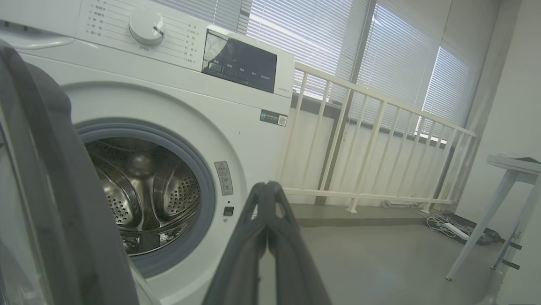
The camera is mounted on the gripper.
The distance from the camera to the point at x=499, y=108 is 228 centimeters.
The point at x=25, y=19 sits 32 centimeters from the camera.
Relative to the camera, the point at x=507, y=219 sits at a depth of 222 centimeters.
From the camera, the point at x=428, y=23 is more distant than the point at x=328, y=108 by 35 centimeters.
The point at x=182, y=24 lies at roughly 41 centimeters from the camera.
